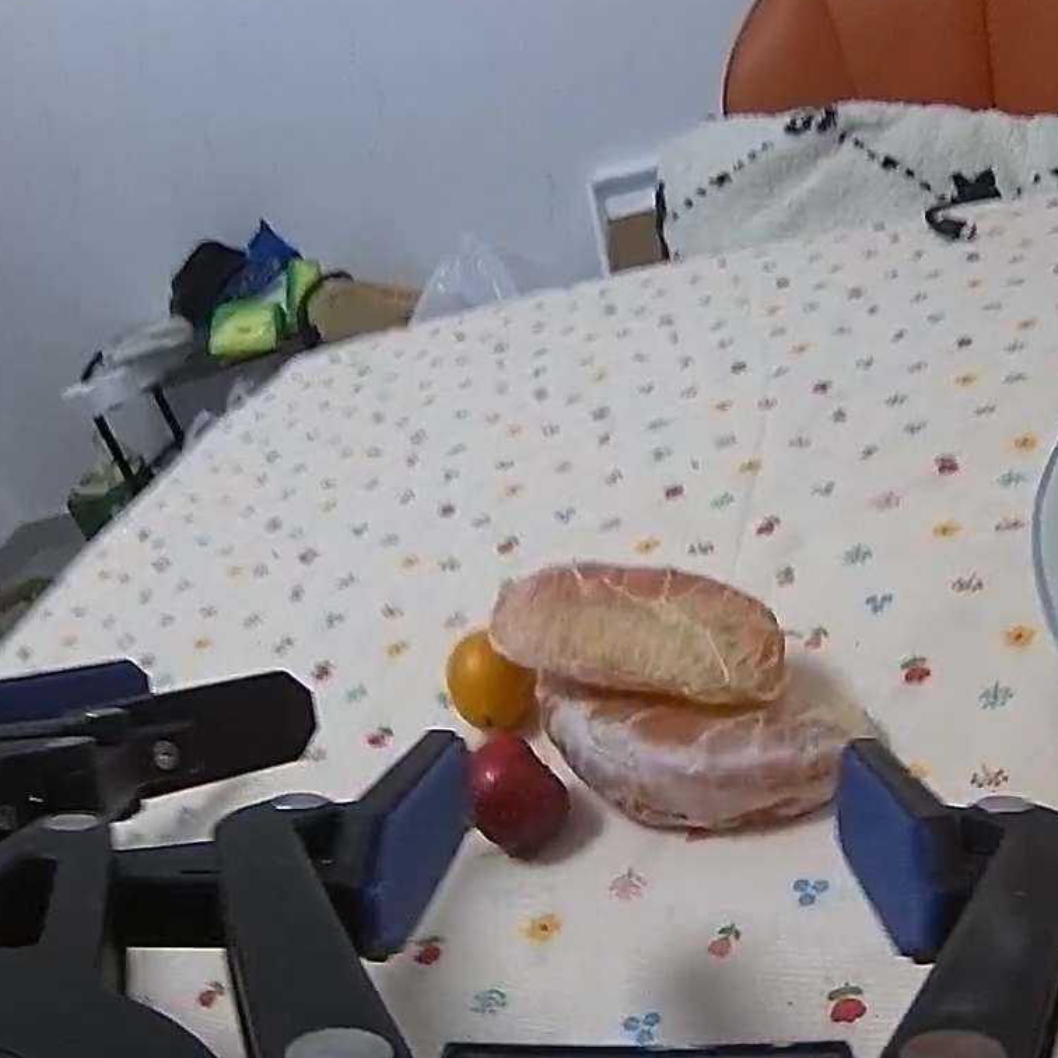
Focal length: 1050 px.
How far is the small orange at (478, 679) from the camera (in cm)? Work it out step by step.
Real size ≈ 2.7 cm
Edges: (449, 652), (529, 726)
Size in the image = √((529 − 449)² + (726 − 652)²) = 109 px
Distance = focal length × real size ÷ size in the image = 1050 × 2.7 ÷ 109 = 26.0 cm
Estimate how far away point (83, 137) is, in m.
1.89
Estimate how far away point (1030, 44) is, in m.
0.82
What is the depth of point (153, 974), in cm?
20.7
